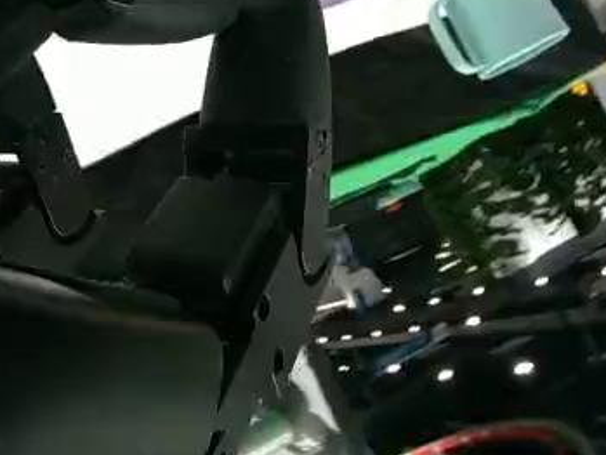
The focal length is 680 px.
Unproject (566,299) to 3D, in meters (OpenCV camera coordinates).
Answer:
(1.799, 0.483, 4.930)

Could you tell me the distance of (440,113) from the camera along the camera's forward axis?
1.054m

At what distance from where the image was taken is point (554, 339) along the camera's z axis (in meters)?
4.951

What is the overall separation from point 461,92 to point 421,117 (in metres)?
0.092

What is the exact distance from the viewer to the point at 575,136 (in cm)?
413.5

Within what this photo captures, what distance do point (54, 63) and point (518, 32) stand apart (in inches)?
14.07

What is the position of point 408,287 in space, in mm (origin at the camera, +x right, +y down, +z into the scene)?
(655, 367, 4420)

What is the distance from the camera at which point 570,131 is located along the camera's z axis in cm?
412.2

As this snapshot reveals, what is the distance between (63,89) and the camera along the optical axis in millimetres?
436

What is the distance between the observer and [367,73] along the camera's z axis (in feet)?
3.247

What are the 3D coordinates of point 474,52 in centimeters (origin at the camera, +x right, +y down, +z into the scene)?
(13.9, -14.3, 55.9)

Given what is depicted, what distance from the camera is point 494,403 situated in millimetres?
5013

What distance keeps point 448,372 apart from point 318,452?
3.940 meters

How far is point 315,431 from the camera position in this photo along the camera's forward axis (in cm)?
134.6

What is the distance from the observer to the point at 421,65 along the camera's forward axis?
1.043 m
